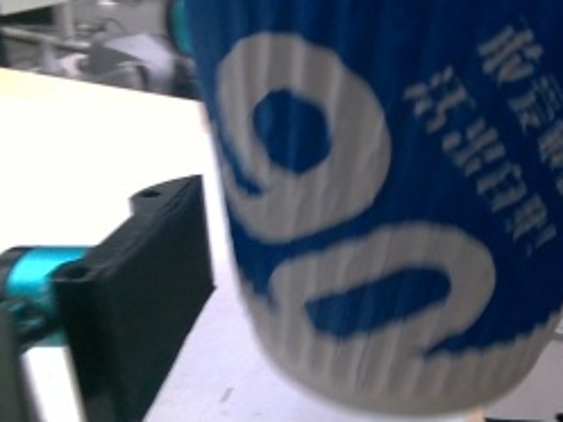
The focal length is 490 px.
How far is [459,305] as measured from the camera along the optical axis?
0.080m

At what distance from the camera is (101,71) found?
195.6 centimetres

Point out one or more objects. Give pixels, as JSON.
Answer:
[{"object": "cup", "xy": [389, 173]}]

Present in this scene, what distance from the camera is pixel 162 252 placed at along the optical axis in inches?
3.49

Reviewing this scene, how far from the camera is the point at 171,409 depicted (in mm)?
231

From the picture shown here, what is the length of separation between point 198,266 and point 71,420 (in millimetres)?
157

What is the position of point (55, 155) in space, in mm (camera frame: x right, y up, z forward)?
(-174, 44, 416)

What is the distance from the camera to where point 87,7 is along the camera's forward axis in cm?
317.2

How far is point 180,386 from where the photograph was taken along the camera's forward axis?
0.241 metres

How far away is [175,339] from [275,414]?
15.2 centimetres

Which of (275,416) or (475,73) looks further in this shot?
(275,416)

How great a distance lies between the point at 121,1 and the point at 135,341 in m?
3.792

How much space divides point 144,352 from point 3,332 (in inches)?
0.88

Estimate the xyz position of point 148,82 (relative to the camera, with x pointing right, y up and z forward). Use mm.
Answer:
(-477, 473, 1891)

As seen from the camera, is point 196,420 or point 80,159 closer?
point 196,420

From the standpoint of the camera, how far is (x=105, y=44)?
76.23 inches

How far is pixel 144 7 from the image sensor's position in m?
3.358
